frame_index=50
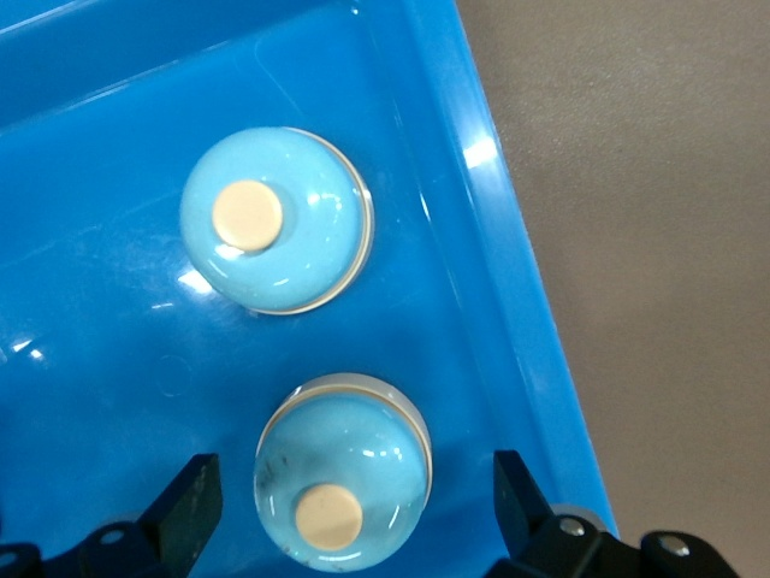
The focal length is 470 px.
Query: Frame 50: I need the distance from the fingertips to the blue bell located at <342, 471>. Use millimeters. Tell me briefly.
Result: approx 30 millimetres
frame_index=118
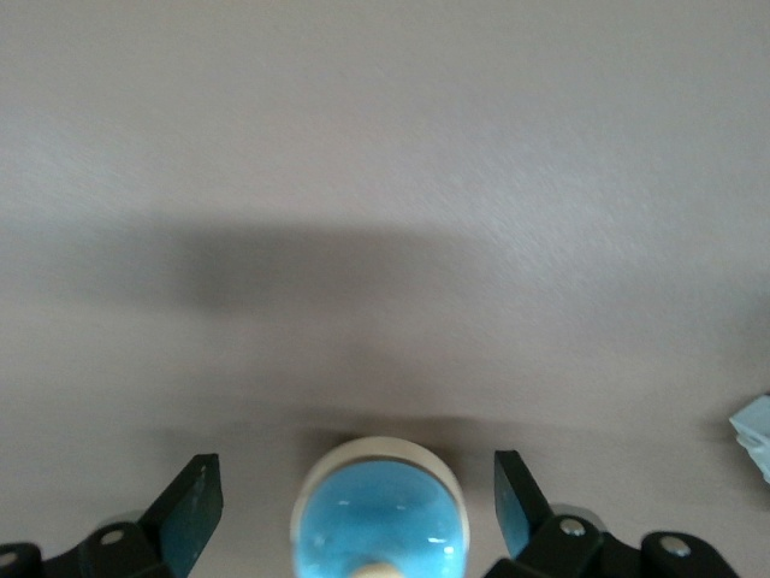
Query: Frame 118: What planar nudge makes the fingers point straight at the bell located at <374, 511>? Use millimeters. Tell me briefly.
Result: Just 7 millimetres to the right and 5 millimetres down.
